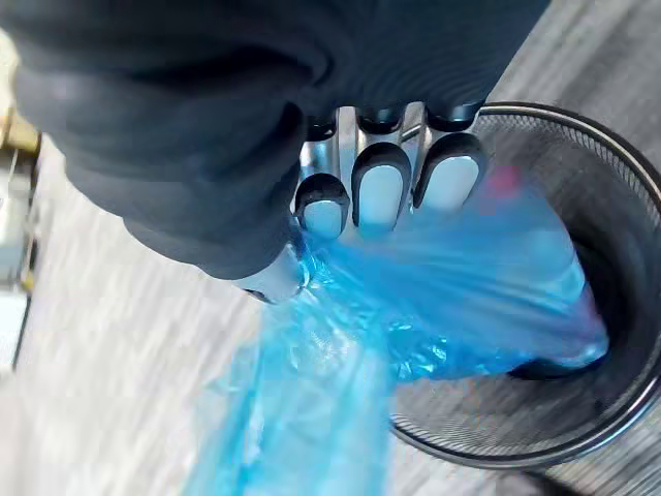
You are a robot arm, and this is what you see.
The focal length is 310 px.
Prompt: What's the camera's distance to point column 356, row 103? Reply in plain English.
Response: In camera coordinates, point column 356, row 103 has a depth of 7.7 centimeters.

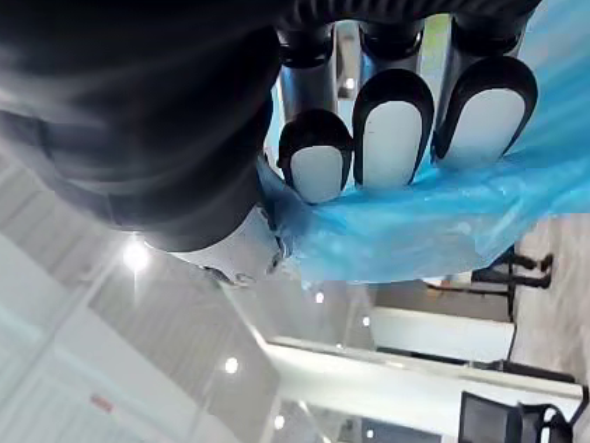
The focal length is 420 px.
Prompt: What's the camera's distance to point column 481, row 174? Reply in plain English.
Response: In camera coordinates, point column 481, row 174 has a depth of 11.9 centimeters.

